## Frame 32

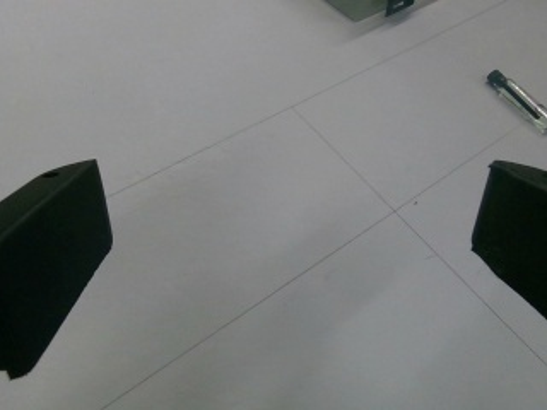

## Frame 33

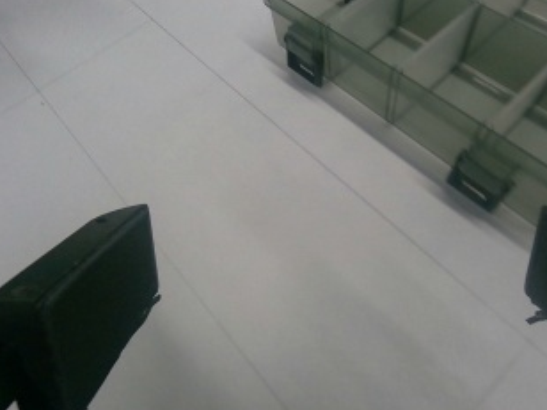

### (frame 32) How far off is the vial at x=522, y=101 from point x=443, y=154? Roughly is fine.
3 in.

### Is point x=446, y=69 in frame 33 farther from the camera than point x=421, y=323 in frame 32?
Yes.

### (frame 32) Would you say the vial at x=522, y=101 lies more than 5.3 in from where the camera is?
Yes.

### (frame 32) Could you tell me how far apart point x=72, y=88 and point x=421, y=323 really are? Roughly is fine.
10 in.

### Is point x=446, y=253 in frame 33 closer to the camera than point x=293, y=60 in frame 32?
Yes.

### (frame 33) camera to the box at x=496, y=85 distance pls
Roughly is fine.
8 in.

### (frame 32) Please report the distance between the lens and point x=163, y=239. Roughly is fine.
7 in.

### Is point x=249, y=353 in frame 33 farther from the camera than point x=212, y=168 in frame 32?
No.

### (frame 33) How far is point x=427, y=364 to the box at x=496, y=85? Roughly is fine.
6 in.

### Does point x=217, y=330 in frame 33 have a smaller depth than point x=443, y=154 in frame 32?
Yes.

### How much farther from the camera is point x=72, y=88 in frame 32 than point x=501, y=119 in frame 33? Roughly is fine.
3 in.

